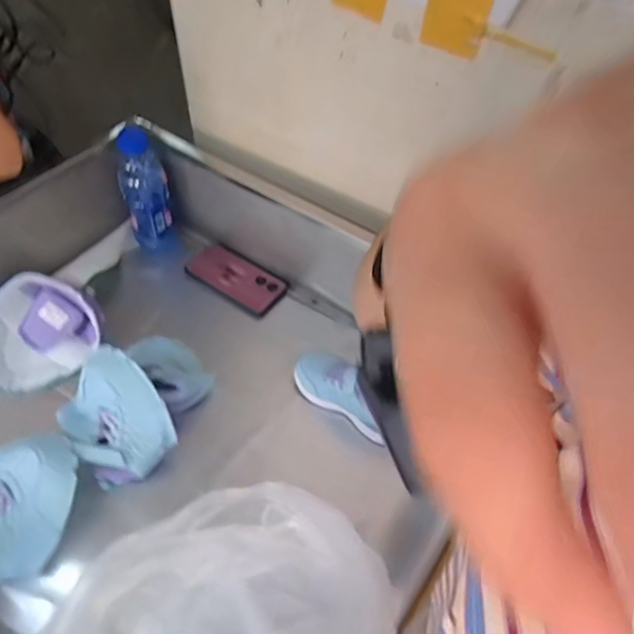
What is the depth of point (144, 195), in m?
0.749
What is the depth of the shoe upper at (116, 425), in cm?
59.0
